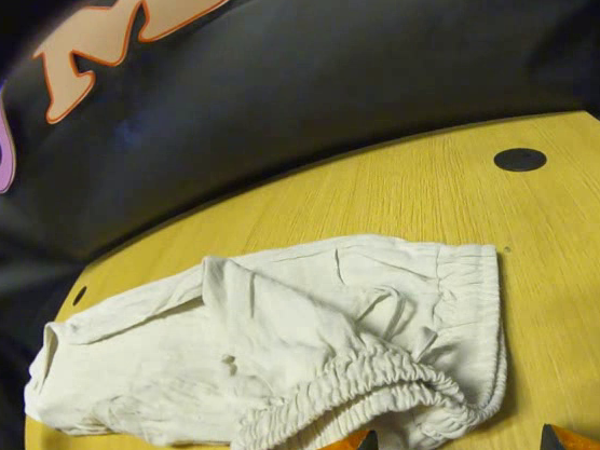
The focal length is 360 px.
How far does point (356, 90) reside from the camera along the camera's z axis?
43.5cm

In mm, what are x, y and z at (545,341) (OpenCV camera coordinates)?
(137, 74, 151)

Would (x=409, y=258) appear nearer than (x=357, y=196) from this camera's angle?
Yes

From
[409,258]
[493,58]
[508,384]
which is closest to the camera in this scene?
[508,384]

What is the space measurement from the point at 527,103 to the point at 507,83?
4.7cm

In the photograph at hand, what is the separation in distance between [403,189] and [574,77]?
13.45 inches

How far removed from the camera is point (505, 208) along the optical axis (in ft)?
0.866

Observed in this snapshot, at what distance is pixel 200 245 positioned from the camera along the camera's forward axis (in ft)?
1.605

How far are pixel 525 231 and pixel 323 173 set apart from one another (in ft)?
0.978

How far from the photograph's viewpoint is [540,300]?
0.577 feet

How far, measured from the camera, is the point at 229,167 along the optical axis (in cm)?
55.0

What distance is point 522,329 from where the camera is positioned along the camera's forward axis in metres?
0.166

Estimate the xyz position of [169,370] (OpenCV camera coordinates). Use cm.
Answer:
(-12.6, 12.6, 26.6)

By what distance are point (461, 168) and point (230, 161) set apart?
0.348 meters

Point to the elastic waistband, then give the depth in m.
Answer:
(355, 392), 0.145 m

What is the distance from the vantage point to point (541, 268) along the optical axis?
196mm

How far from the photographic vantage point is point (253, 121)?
1.602ft

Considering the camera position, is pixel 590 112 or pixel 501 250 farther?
pixel 590 112
